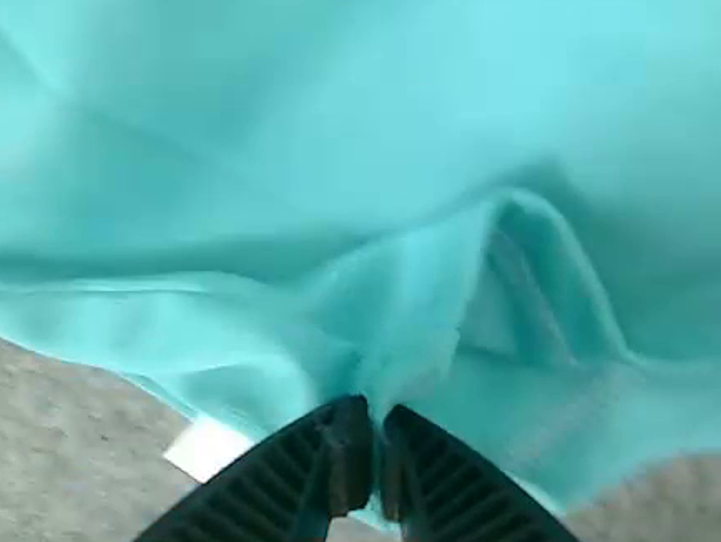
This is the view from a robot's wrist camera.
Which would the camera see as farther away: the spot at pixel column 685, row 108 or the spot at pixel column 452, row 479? spot at pixel column 685, row 108
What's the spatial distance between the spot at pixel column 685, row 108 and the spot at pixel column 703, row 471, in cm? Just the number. 10.0
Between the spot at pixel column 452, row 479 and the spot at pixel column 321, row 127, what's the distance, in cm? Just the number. 7.0
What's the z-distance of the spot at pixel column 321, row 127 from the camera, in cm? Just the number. 14.1
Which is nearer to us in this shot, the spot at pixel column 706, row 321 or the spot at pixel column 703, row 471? spot at pixel column 706, row 321
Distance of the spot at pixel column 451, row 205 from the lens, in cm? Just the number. 14.5
